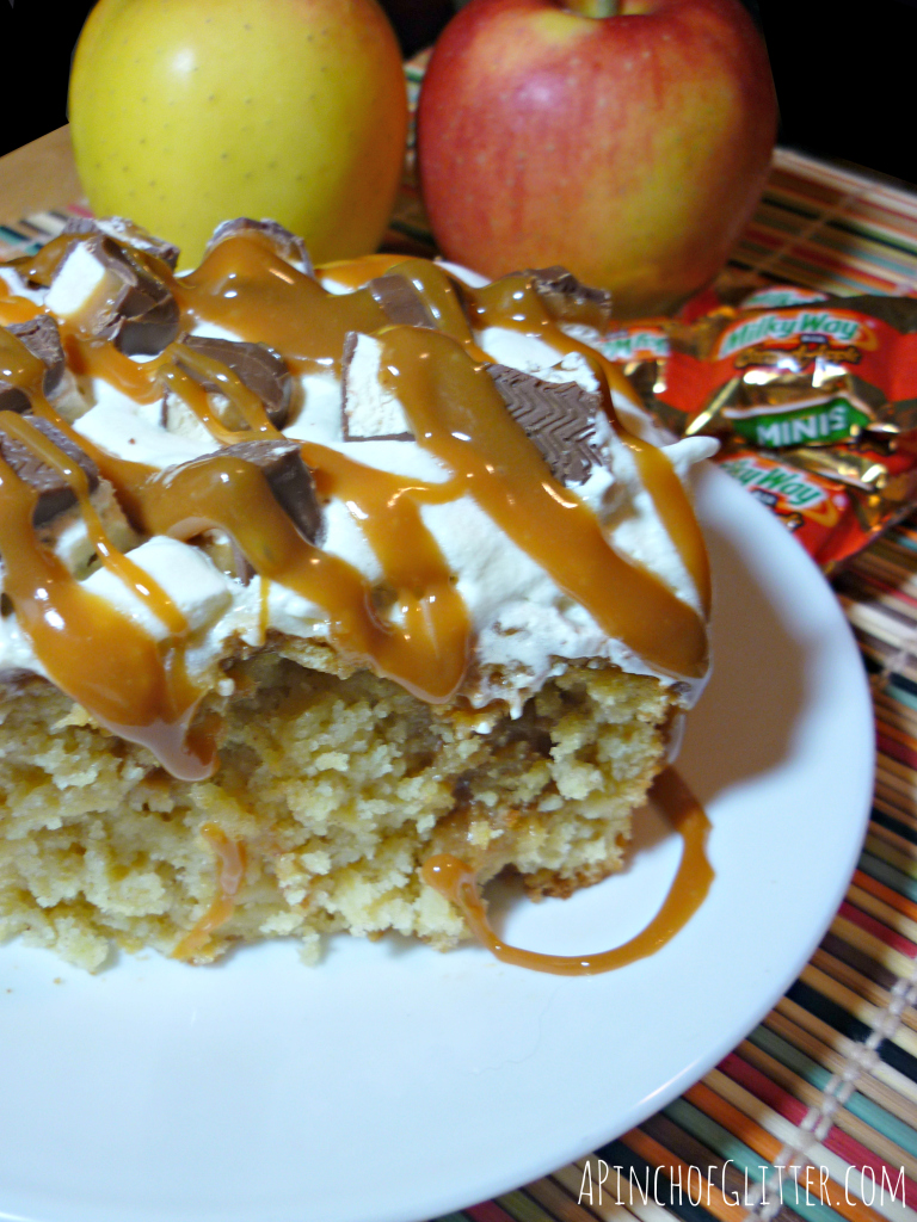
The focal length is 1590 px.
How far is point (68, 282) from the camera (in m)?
0.226
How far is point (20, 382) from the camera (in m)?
0.206
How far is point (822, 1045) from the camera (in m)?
0.222
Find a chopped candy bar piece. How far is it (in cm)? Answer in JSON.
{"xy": [114, 297], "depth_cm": 22.1}
